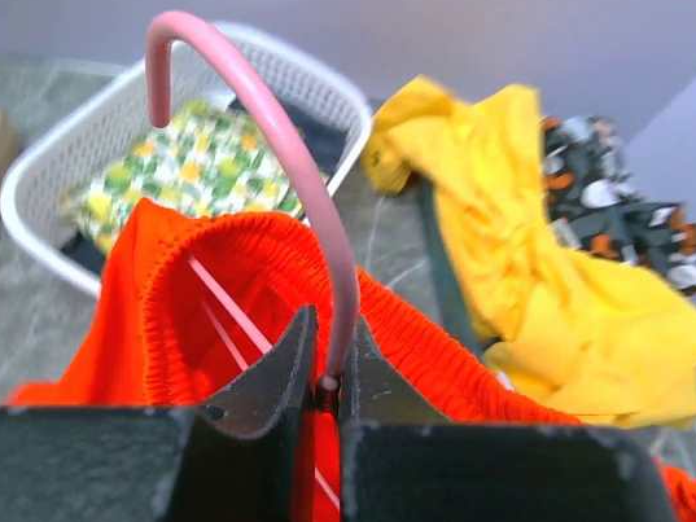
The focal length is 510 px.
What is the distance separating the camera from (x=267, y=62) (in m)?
0.603

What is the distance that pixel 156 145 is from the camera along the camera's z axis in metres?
0.537

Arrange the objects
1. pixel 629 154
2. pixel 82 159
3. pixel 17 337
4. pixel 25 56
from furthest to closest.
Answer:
pixel 629 154 → pixel 25 56 → pixel 82 159 → pixel 17 337

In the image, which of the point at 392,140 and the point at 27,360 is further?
the point at 392,140

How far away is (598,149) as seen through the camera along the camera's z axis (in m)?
0.610

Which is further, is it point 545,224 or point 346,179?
point 346,179

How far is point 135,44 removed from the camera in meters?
0.608

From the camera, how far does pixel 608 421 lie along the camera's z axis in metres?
0.408

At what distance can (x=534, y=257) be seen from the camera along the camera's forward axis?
49.4cm

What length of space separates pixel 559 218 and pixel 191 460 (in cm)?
57.5

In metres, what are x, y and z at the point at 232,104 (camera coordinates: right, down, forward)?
(-0.138, -0.188, 0.610)

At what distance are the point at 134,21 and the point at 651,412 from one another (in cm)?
66.8

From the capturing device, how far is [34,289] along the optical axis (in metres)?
0.474

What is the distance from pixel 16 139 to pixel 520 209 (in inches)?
20.76

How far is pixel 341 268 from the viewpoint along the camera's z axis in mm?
99

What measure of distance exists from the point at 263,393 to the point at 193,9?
600mm

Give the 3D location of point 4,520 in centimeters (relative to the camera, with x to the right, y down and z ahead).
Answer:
(-2.1, 1.6, 3.1)

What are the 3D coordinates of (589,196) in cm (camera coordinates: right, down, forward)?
(26.1, -7.0, 54.1)

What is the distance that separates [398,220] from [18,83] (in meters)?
0.468

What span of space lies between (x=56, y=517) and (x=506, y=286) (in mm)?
476

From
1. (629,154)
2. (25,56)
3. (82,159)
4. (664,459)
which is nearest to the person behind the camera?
(82,159)

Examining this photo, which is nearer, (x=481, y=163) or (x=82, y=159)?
(x=82, y=159)

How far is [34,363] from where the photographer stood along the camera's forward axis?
0.443m
